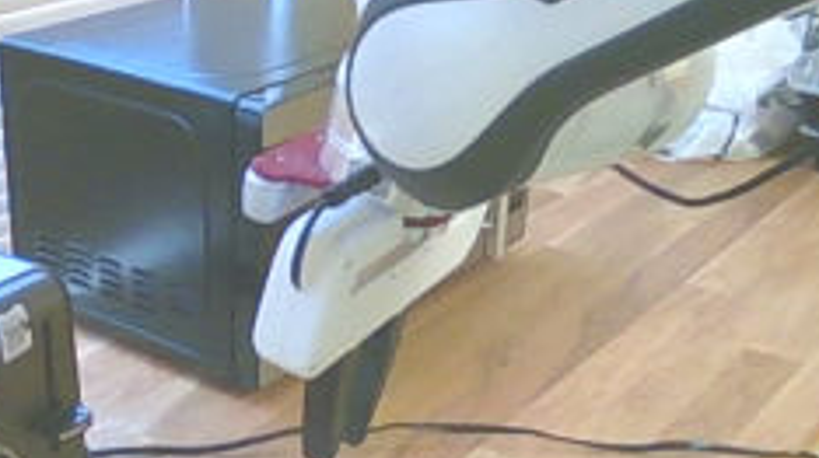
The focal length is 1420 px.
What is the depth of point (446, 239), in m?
0.785
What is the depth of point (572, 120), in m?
0.534
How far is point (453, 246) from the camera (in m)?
0.800
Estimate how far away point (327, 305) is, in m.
0.681
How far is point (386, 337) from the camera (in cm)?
79.4
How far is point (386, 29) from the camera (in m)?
0.559
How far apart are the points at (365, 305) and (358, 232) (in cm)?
5.4
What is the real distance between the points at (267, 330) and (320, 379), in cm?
9.0
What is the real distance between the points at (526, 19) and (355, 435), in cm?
35.4
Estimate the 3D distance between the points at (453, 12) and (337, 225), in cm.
16.2
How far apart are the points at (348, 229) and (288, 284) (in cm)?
3.9
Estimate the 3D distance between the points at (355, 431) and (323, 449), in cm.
3.5
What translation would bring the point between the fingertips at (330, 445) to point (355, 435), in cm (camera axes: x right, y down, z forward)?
1.5, -0.6, 0.4
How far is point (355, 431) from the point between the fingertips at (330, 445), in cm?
1.7
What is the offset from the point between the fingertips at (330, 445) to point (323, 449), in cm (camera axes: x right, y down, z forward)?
-0.6, 0.1, -2.4
